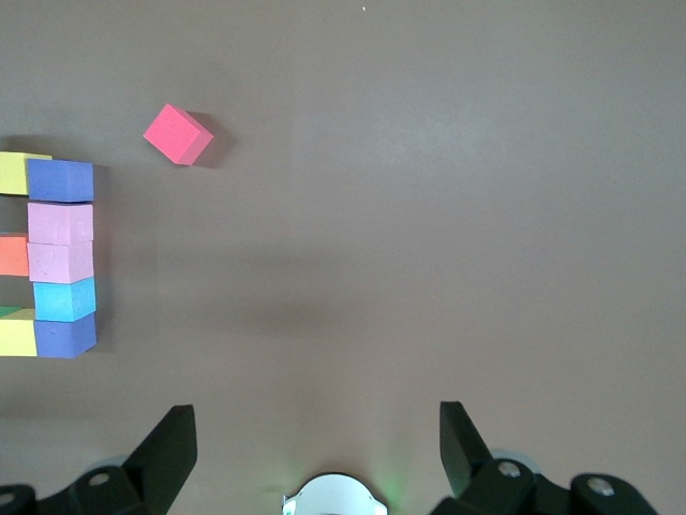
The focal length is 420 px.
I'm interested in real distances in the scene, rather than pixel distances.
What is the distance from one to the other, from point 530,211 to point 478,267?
119 mm

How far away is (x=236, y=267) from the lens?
2.240ft

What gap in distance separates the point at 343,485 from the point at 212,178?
0.570m

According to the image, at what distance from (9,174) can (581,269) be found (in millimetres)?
883

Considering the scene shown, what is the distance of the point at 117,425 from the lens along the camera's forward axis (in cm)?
74.0

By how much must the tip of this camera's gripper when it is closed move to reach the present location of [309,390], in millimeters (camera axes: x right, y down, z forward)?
(-52, 167, 556)

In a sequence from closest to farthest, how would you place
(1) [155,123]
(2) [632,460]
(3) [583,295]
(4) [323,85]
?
(1) [155,123], (4) [323,85], (3) [583,295], (2) [632,460]

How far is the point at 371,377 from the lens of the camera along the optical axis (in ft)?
2.339

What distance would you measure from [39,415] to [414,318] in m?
0.693

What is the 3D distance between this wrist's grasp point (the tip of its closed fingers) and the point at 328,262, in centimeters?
51.8

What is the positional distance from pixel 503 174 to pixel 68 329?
723 mm

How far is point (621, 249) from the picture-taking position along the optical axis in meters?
0.664

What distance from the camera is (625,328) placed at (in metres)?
0.687

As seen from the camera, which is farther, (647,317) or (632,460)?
(632,460)

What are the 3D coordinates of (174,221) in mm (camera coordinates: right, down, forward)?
(-278, -61, 671)

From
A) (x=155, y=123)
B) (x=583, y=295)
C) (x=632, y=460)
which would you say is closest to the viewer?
(x=155, y=123)

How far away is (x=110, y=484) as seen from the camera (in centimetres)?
10.1

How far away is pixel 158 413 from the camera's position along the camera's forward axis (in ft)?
2.408

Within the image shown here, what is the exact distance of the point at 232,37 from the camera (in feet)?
2.031

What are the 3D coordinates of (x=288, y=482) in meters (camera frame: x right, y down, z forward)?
(-0.104, 0.407, 0.753)

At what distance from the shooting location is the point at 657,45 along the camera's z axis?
608mm

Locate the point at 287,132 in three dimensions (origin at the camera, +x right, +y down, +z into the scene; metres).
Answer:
(-0.090, -0.196, 0.643)

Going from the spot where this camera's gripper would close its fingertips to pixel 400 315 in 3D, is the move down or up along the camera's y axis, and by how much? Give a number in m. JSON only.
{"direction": "down", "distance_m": 0.035}

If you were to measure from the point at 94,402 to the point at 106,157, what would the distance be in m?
0.431

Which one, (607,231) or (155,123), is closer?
(155,123)

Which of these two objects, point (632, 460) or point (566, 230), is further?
point (632, 460)

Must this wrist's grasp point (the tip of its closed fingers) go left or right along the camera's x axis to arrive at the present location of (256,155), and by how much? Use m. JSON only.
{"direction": "left", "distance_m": 0.128}
